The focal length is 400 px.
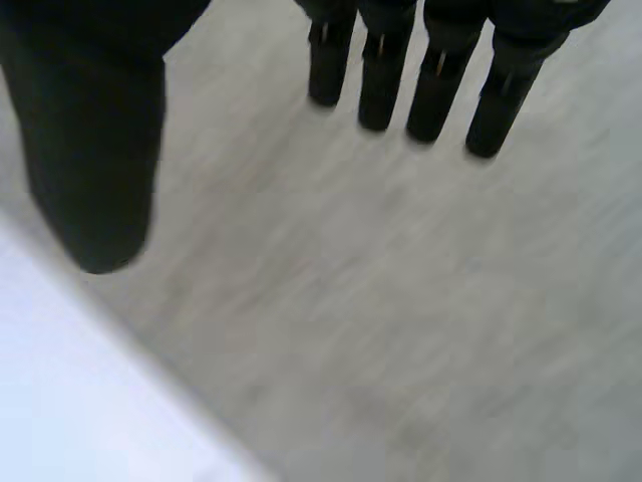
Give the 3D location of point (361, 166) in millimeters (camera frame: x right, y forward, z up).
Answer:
(61, 550, 99)

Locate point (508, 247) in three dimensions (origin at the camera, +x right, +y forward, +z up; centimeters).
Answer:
(24.0, 49.5, -1.2)

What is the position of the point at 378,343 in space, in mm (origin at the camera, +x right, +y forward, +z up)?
(78, 505, -136)

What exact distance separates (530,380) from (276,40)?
22.99 inches

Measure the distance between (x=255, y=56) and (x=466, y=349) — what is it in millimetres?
516

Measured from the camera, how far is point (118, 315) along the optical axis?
58.9 centimetres

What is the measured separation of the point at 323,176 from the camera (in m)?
0.56

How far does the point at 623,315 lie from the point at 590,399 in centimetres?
10.4

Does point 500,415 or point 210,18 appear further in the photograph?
point 210,18

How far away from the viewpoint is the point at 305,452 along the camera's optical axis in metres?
0.50

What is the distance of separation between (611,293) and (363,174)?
0.33m

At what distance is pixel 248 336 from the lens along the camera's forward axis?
0.54 m

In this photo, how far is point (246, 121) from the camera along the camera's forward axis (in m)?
0.59

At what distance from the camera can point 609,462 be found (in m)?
0.44

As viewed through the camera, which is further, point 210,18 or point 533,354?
point 210,18

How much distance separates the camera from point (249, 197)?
1.884 feet

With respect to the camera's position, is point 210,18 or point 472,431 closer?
point 472,431

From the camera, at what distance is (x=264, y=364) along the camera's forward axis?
0.53 metres

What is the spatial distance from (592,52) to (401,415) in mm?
526

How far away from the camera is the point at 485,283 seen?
1.618ft

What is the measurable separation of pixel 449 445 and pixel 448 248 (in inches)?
9.41
